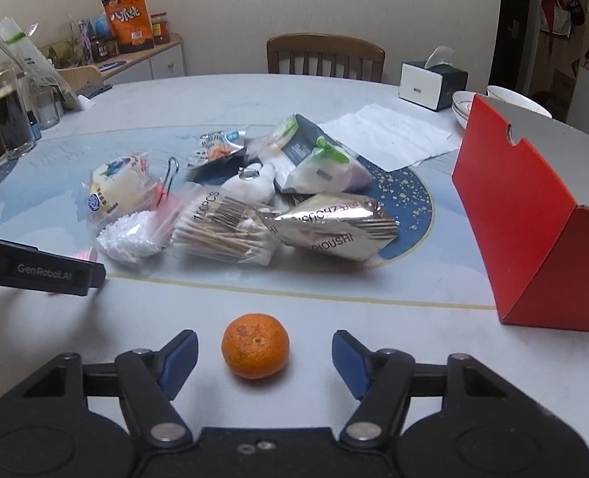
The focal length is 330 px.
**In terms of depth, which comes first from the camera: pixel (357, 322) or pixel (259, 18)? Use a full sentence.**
Of pixel (357, 322) and pixel (259, 18), the camera is closer to pixel (357, 322).

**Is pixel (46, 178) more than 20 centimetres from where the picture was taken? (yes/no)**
yes

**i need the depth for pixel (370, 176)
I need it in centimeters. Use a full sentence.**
In this image, the depth of pixel (370, 176) is roughly 31.6 centimetres.

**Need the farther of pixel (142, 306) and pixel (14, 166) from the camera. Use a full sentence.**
Ranking pixel (142, 306) and pixel (14, 166) by depth, the farther comes out as pixel (14, 166).

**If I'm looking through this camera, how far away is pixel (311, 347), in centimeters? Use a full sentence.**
The depth of pixel (311, 347) is 19.4 centimetres.

